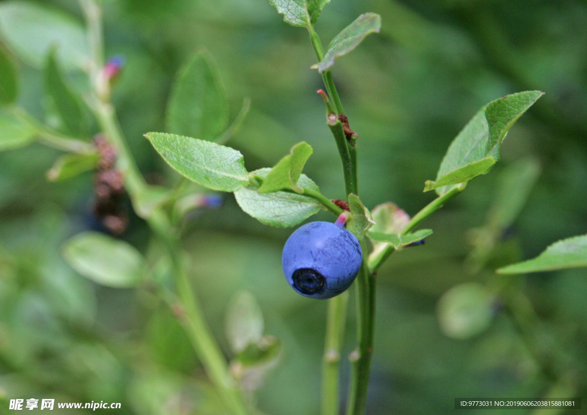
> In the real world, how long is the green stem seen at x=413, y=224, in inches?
Around 0.5 in.
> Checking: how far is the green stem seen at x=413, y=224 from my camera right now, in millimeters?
Around 82 mm.
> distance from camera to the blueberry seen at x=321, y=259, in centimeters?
Around 7.9 cm.
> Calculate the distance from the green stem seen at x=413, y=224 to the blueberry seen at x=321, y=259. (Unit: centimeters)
Around 1.0 cm.
